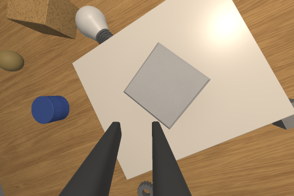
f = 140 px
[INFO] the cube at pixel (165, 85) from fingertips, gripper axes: Right: 22 millimetres; up: 17 millimetres; forward: 31 millimetres.
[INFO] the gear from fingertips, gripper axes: Right: 3 millimetres; down: 177 millimetres; forward: 54 millimetres.
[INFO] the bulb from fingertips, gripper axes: Left: 74 millimetres; up: 52 millimetres; forward: 162 millimetres.
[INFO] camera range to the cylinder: 239 millimetres.
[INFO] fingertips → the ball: 305 millimetres.
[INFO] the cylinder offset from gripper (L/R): Left: 157 millimetres.
